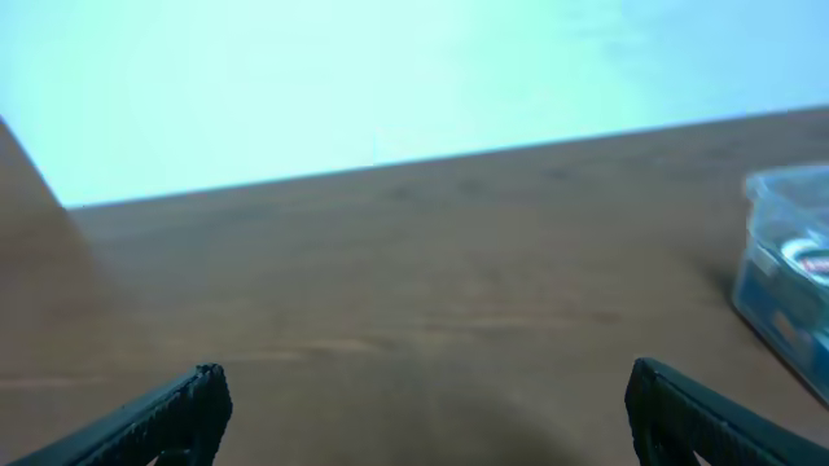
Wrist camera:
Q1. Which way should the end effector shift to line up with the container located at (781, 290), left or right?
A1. Right, judging by the image.

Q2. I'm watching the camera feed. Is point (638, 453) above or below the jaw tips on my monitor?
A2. Point (638, 453) appears below the jaw tips in the frame.

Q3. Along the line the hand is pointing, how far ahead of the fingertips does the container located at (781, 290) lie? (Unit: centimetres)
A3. Looks like 14.5 centimetres.

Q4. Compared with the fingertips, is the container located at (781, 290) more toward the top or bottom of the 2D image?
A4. The container located at (781, 290) is nearer the top of the 2D image than the fingertips.

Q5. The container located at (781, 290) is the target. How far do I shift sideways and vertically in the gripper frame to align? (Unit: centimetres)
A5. Shift 22.5 centimetres to the right and 7.2 centimetres down.

